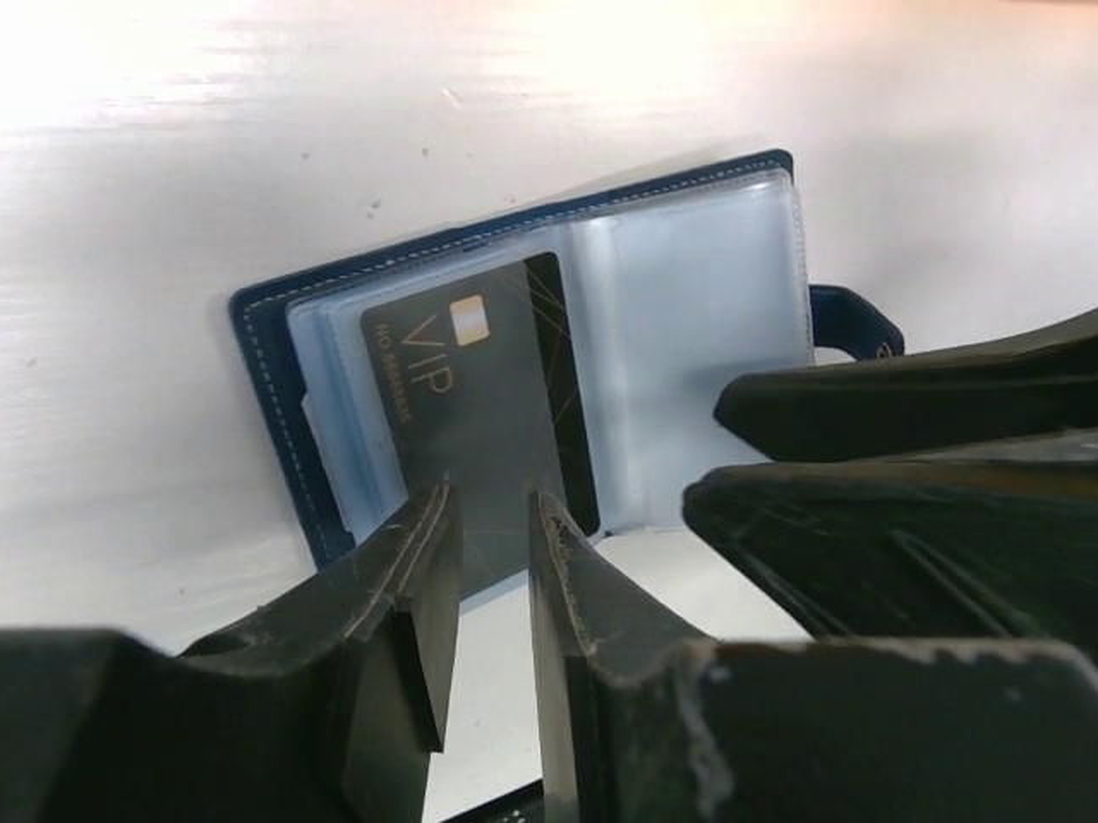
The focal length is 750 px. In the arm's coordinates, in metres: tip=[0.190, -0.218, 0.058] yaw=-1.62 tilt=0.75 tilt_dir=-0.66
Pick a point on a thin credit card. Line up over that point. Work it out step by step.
Thin credit card: pixel (470, 355)
Where the gripper would land: (420, 444)
Offset right in the image ≈ 0.014 m
Offset up in the image ≈ 0.021 m
Image right, in the arm's axes = (cos(yaw), sin(yaw)) = (cos(-1.62), sin(-1.62)) = (-0.049, -0.999)
Image up, in the arm's axes = (-sin(yaw), cos(yaw)) = (0.999, -0.049)
Move = offset right × image right + offset up × image up = 0.014 × (-0.049, -0.999) + 0.021 × (0.999, -0.049) = (0.020, -0.015) m
Goal = tip + move = (0.190, -0.218) + (0.020, -0.015) = (0.210, -0.233) m
Distance to move = √(0.020² + (-0.015)²) = 0.025 m
Lined up before the move (within 0.02 m)? 0.025 ≥ 0.02, so no
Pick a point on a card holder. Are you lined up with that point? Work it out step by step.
Card holder: pixel (678, 304)
Where the gripper would land: (420, 444)
Offset right in the image ≈ 0.077 m
Offset up in the image ≈ 0.030 m
Image right, in the arm's axes = (cos(yaw), sin(yaw)) = (cos(-1.62), sin(-1.62)) = (-0.049, -0.999)
Image up, in the arm's axes = (-sin(yaw), cos(yaw)) = (0.999, -0.049)
Move = offset right × image right + offset up × image up = 0.077 × (-0.049, -0.999) + 0.030 × (0.999, -0.049) = (0.026, -0.078) m
Goal = tip + move = (0.190, -0.218) + (0.026, -0.078) = (0.216, -0.296) m
Distance to move = √(0.026² + (-0.078)²) = 0.082 m
Lined up (within 0.02 m)? 0.082 ≥ 0.02, so no
